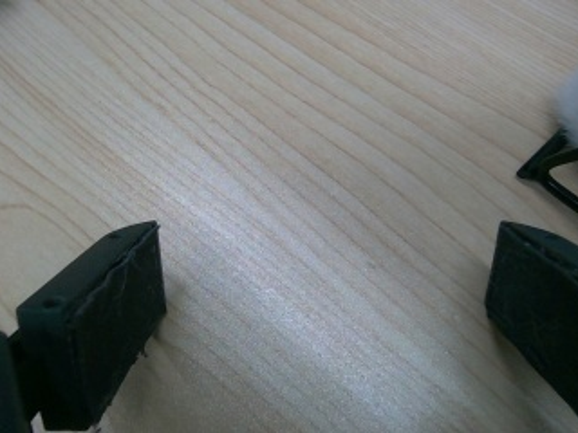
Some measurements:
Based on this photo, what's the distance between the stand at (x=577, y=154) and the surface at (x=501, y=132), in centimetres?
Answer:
about 2.8 cm
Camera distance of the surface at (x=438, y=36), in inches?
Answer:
about 5.8 in
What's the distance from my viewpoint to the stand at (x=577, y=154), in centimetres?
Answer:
about 10.1 cm
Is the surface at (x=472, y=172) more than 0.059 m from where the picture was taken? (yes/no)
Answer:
yes
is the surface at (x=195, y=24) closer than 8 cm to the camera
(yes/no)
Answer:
no
